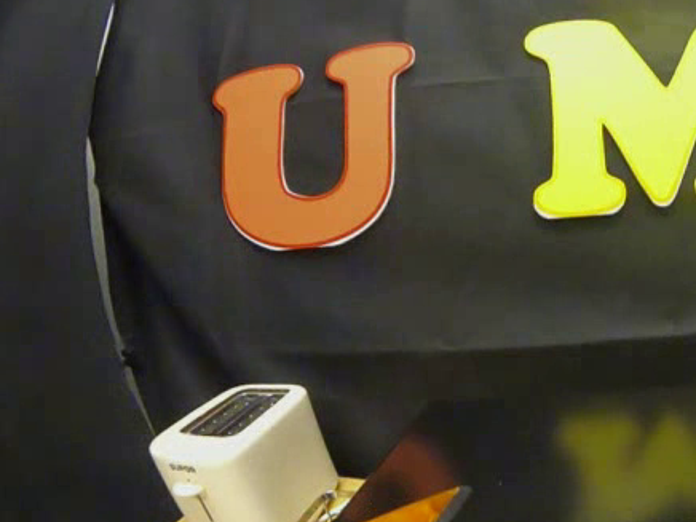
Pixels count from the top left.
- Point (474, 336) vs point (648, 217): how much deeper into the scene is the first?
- The gap is 8.8 centimetres.
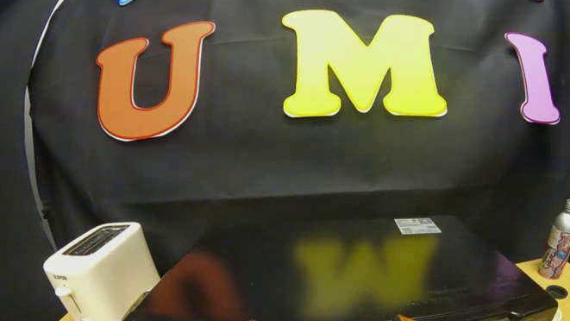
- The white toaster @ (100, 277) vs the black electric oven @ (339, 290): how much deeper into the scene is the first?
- The gap is 13.4 centimetres.
